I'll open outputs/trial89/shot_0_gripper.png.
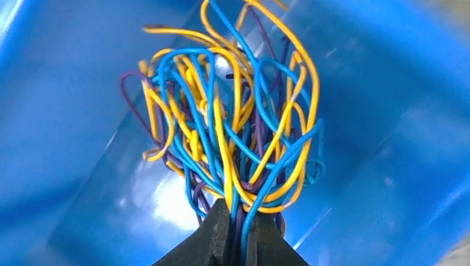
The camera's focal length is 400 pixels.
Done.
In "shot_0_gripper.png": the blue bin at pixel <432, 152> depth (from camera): 20.1 cm
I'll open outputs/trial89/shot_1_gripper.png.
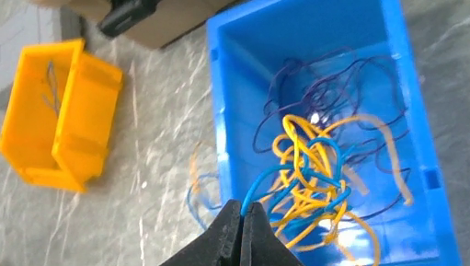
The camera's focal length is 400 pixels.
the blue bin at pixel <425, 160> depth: 23.3 cm
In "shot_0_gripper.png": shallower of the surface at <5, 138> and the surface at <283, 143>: the surface at <283, 143>
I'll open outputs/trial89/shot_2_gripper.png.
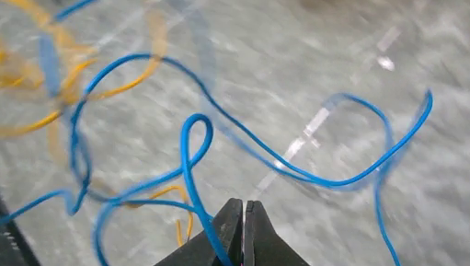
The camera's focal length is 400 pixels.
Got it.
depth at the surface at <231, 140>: 25.6 cm
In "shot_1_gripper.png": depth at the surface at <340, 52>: 39.1 cm
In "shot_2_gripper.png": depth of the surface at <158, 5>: 31.7 cm
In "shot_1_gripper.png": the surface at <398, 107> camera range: 35.5 cm
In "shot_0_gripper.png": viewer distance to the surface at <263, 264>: 8.2 cm
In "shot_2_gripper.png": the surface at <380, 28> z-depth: 23.6 cm
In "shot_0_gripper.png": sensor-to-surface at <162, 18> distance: 20.8 cm
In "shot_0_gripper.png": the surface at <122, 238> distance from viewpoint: 26.3 cm
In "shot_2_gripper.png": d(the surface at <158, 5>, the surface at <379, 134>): 19.7 cm
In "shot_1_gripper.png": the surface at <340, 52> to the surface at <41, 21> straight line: 44.5 cm
